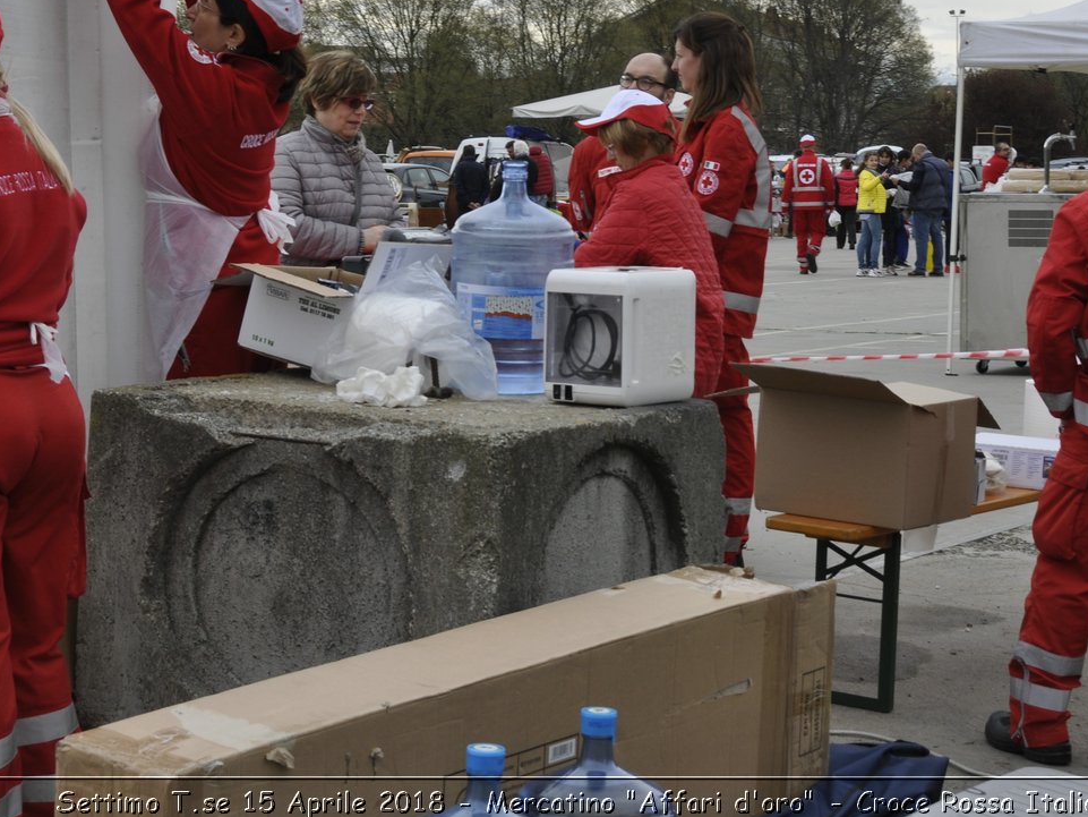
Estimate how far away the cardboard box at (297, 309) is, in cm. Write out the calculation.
Edges: (243, 315), (349, 315)
True span: about 29.0 cm
Span in the image = 349 - 243 = 106 px
Focal length: about 1540 px
Distance = focal length * true span / span in the image = 1540 * 29.0 / 106 = 421.3 cm
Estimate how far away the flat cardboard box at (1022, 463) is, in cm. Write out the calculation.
Edges: (975, 444), (1056, 454)
True span: about 30.1 cm
Span in the image = sqrt((1056 - 975)^2 + (454 - 444)^2) = 82 px
Distance = focal length * true span / span in the image = 1540 * 30.1 / 82 = 565.3 cm
